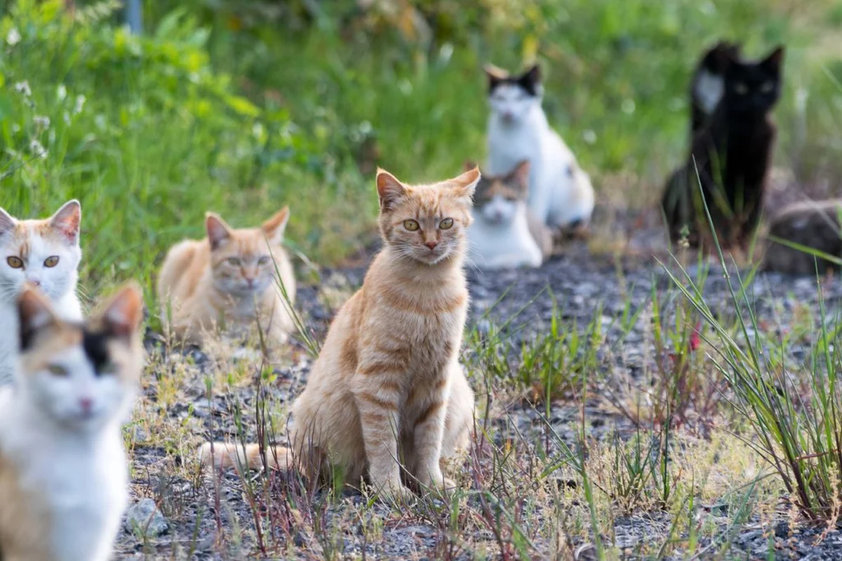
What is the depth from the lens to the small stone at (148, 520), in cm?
564.8
